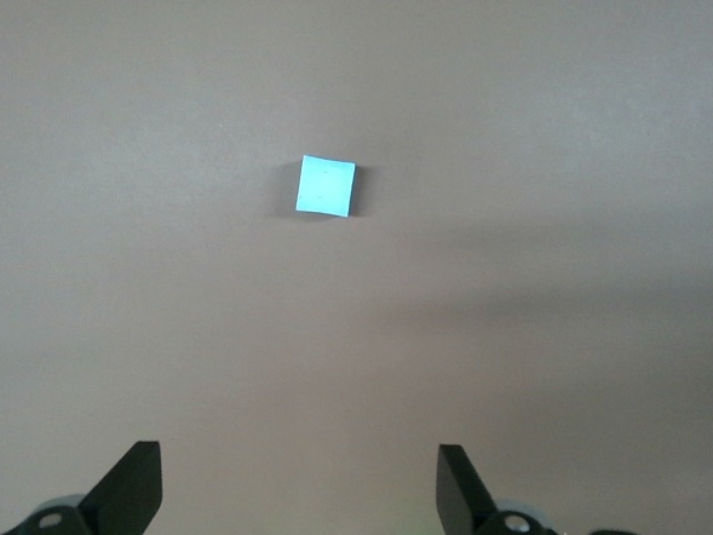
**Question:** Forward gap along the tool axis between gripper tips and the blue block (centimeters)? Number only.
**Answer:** 37.8

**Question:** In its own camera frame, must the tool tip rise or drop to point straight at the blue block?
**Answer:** up

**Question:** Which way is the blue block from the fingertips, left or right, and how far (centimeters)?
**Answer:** right: 0.7

